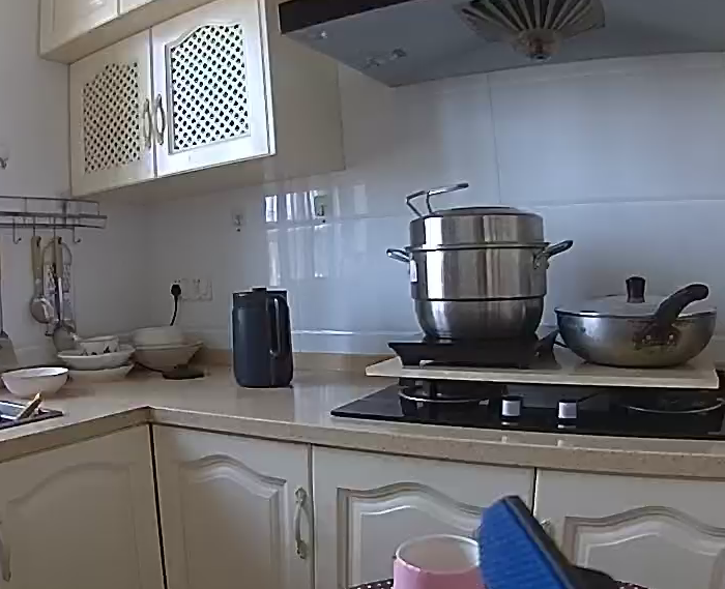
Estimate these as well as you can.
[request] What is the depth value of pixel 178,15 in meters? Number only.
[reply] 1.61
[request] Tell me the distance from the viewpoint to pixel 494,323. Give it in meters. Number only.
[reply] 1.26
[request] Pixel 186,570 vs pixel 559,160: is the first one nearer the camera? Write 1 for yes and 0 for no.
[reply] 1
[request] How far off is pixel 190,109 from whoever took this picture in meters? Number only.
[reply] 1.62
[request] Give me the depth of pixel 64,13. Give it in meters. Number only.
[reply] 1.68
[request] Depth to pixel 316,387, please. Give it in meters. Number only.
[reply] 1.54
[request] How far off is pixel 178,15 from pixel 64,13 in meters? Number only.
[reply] 0.42
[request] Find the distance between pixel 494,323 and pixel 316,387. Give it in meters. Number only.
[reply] 0.50
